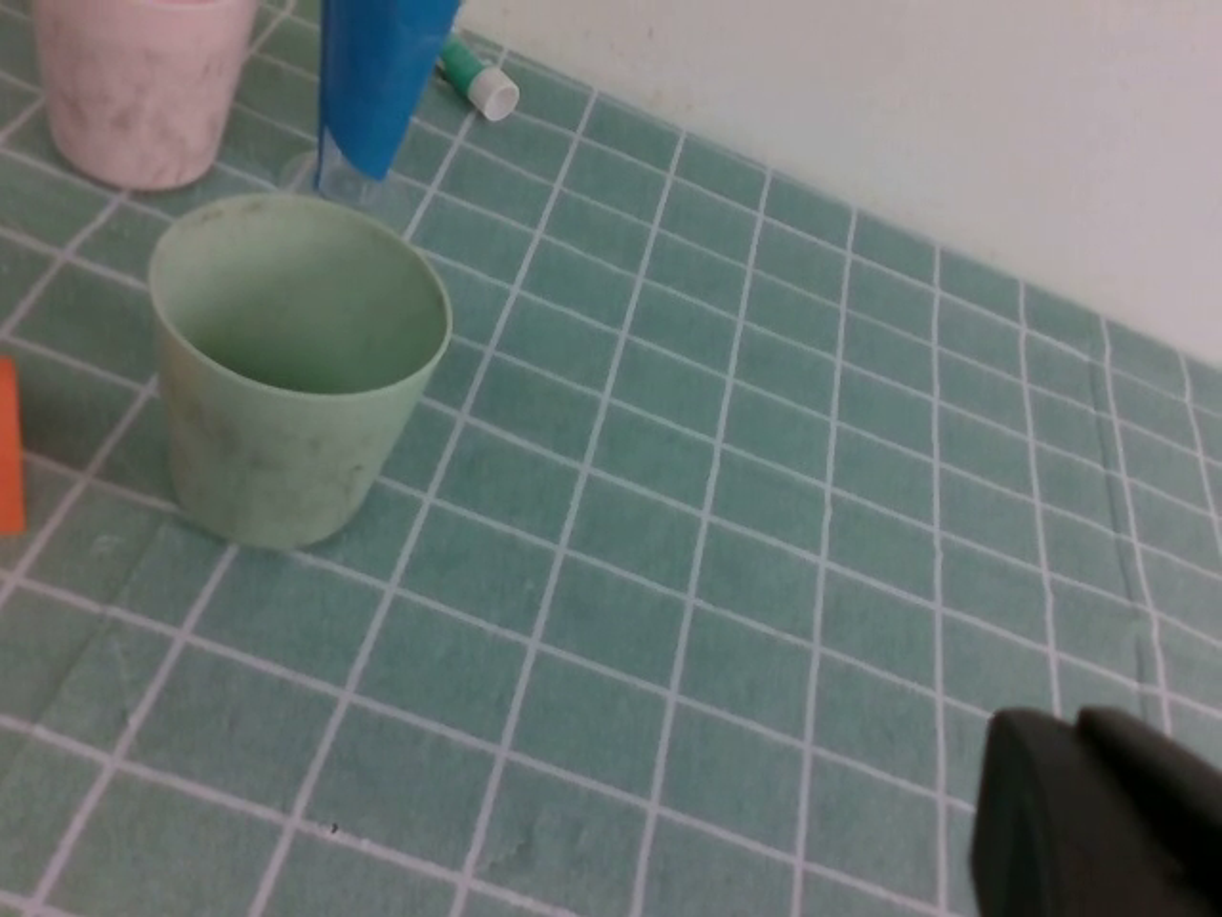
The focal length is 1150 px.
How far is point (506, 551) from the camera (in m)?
0.392
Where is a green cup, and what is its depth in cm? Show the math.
Pixel: (302, 319)
Edges: (288, 195), (326, 536)
Size in the image = √((326 − 288)² + (536 − 195)²) = 343 px
Real size ≈ 10.3 cm
Depth = focal length × real size / size in the image = 1150 × 10.3 / 343 = 34.5 cm
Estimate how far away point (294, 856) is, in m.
0.305
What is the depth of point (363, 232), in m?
0.338
